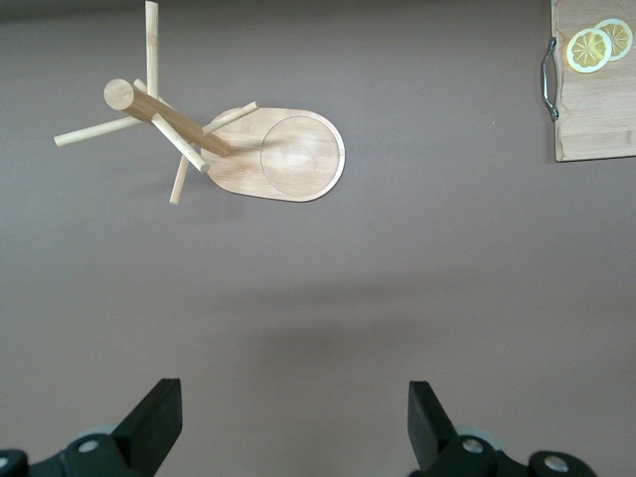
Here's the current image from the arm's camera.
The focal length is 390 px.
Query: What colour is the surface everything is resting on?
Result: It is grey.
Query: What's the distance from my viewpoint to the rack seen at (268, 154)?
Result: Approx. 58.0 cm
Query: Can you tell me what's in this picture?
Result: A wooden stand with several pegs and an oval base sits on a plain grey surface, with part of a wooden board or tray holding two lemon slices at the upper right and two dark gripper fingers at the bottom.
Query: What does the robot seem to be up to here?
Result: The gripper is open and empty above the surface, so the exact task isn't clear, though it may be about to work with the wooden stand.
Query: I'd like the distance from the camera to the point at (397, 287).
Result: Approx. 59.9 cm
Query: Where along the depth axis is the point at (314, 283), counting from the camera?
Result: Approx. 60.3 cm
